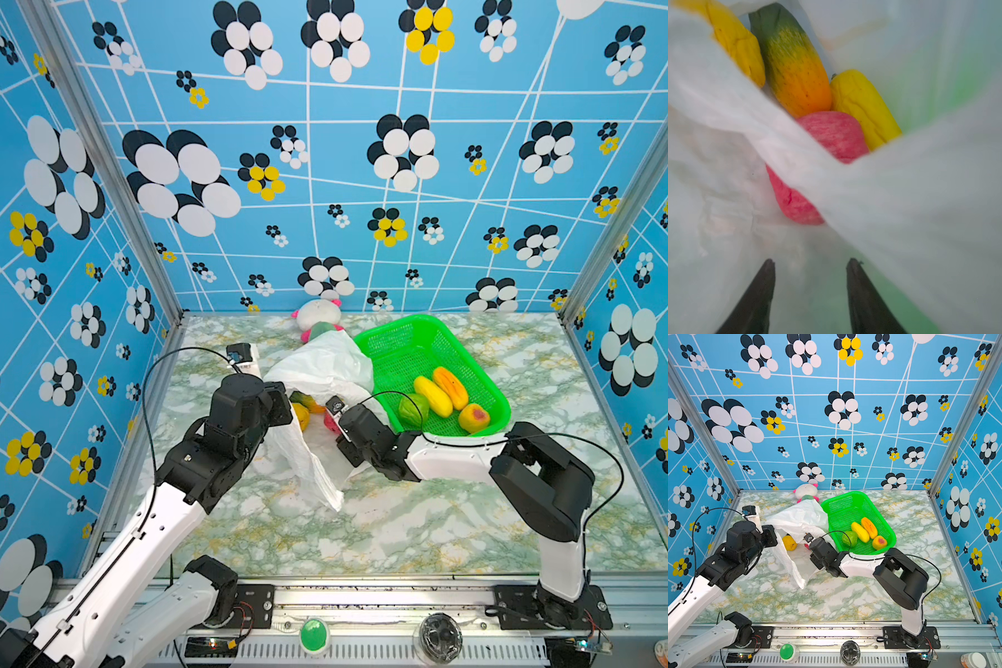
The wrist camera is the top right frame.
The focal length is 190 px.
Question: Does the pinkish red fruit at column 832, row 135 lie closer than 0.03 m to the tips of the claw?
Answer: no

